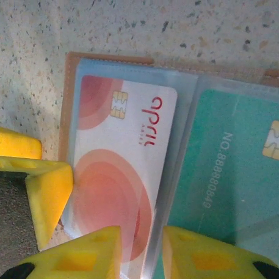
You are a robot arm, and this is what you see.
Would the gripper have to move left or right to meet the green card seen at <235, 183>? Right.
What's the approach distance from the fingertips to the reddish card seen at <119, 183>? About 0.021 m.
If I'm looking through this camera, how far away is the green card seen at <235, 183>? About 0.077 m.
